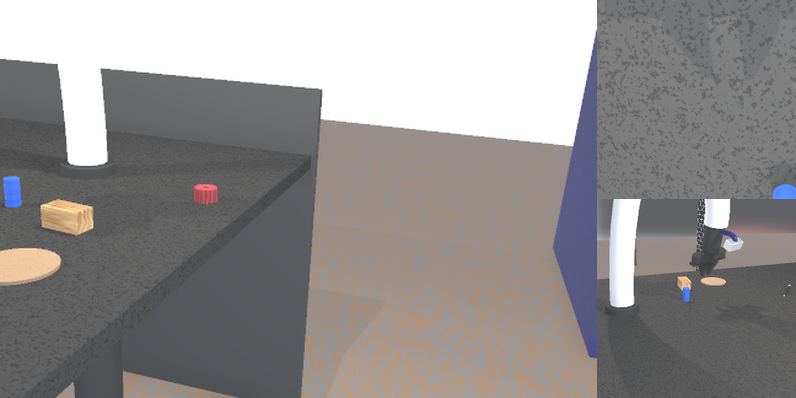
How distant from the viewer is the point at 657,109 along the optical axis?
0.686 ft

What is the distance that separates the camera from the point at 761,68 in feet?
0.588

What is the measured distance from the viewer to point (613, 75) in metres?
0.209

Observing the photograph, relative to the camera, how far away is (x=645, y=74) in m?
0.202

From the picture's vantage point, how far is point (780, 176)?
0.204m
